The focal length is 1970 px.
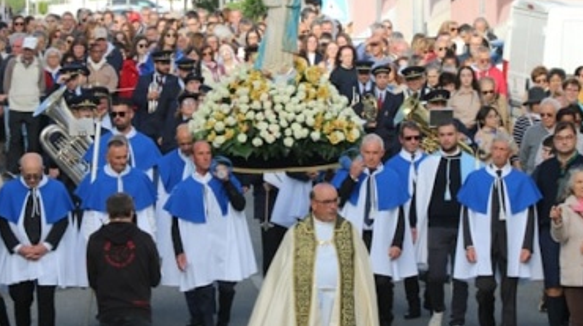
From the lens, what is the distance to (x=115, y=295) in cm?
1278

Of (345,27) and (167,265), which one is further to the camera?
(345,27)

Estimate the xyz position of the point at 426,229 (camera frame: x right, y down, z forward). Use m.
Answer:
(1.12, 0.55, 16.44)

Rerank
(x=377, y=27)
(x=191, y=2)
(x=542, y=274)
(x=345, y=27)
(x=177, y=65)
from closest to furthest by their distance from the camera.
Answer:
1. (x=542, y=274)
2. (x=177, y=65)
3. (x=377, y=27)
4. (x=345, y=27)
5. (x=191, y=2)

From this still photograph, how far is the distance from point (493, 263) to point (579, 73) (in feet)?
20.7

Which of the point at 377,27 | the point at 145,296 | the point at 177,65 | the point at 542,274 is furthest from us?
the point at 377,27

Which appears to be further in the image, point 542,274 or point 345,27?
point 345,27

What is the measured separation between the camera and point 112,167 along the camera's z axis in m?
16.2

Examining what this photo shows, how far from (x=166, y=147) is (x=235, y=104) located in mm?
8215

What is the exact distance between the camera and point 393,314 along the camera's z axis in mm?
16993

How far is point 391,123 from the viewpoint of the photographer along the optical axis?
21813 mm

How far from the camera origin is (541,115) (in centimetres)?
1930

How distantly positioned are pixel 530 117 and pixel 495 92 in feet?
6.55

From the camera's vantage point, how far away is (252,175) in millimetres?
18830

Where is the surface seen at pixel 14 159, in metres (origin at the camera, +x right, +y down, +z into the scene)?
(-3.44, -0.04, 24.50)

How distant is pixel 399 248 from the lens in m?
16.2

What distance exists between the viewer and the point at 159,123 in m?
22.8

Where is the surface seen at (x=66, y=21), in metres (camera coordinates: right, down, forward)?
(-3.86, -2.44, 33.83)

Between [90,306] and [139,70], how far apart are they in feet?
33.5

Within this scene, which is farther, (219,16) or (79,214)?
(219,16)

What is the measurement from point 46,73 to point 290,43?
5683mm

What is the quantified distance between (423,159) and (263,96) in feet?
9.25

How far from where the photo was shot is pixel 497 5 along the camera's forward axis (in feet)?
143
